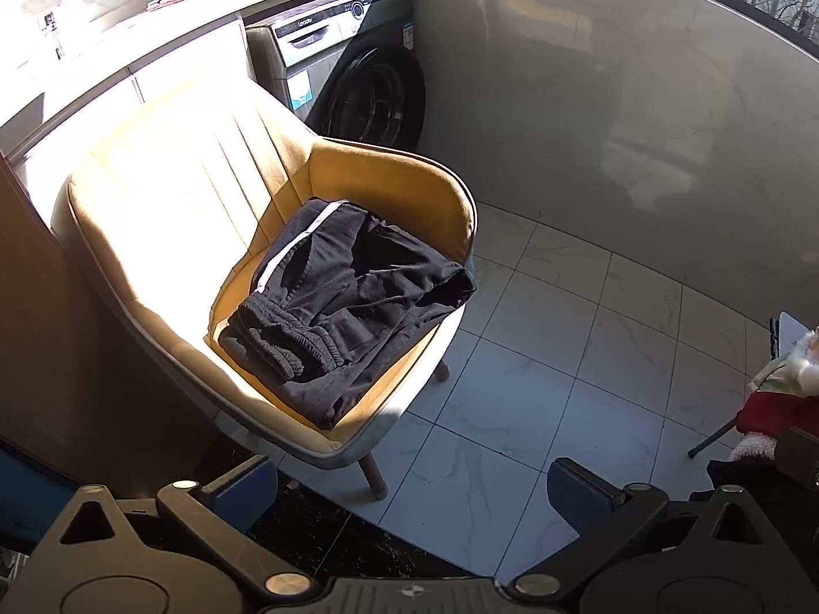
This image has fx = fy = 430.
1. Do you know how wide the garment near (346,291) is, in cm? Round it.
Maybe 35 cm.
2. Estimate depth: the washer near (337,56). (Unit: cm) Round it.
Looks like 86 cm.
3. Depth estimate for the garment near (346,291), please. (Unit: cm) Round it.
Approximately 71 cm.
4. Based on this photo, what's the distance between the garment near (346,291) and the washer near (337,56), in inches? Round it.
I'd say 26 in.
